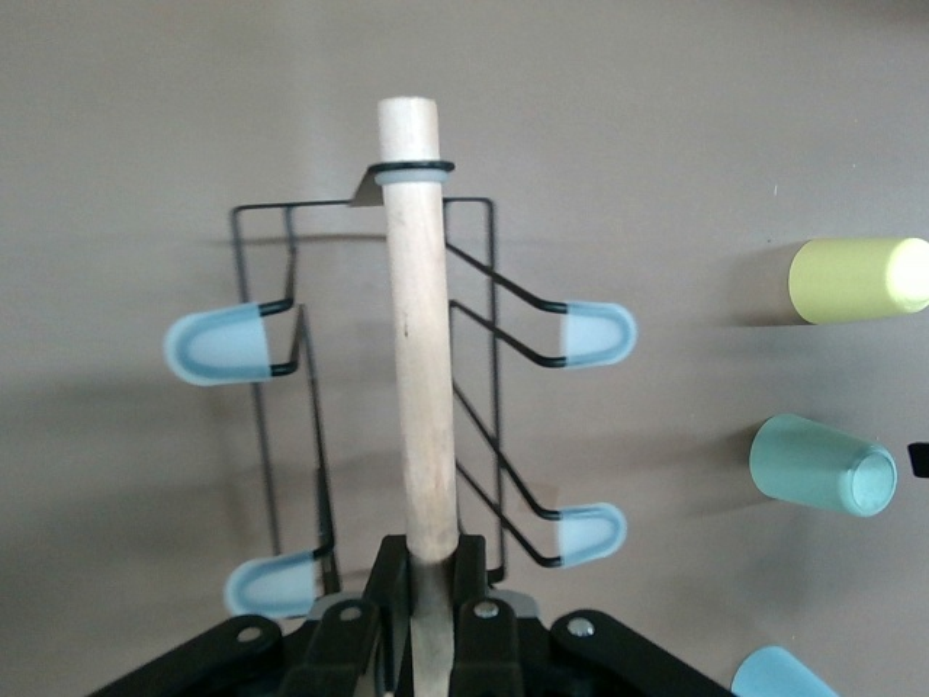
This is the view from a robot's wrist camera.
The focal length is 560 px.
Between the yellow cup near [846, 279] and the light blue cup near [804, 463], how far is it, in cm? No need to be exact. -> 15
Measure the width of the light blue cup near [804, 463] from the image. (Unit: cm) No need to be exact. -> 6
